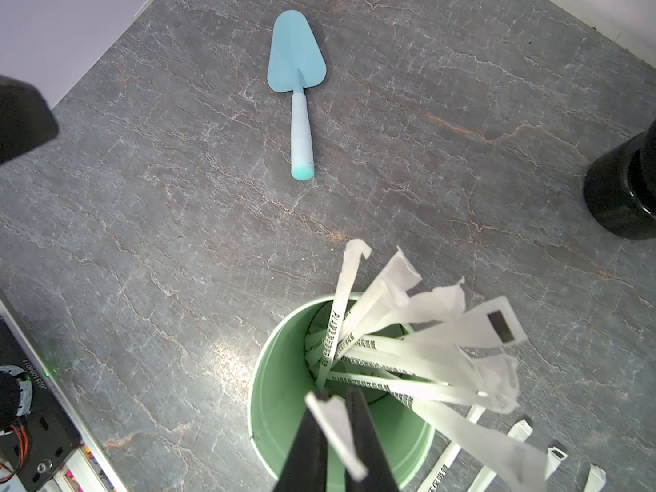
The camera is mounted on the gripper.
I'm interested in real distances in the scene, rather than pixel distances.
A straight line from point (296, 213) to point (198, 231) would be 0.120 m long.
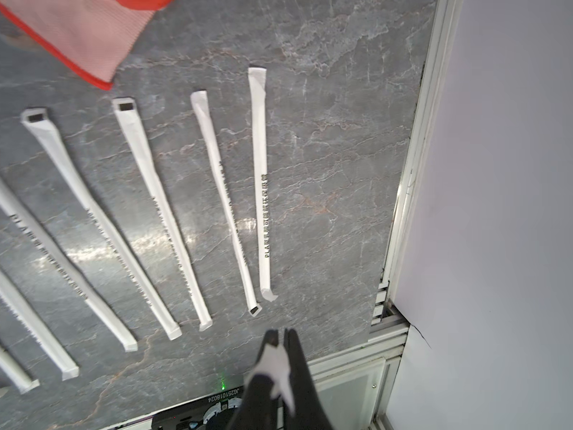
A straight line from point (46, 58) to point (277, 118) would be 0.160 m long.
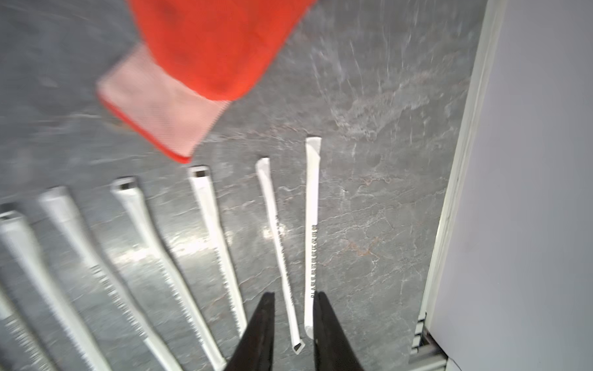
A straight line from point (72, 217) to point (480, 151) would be 0.428 m long.
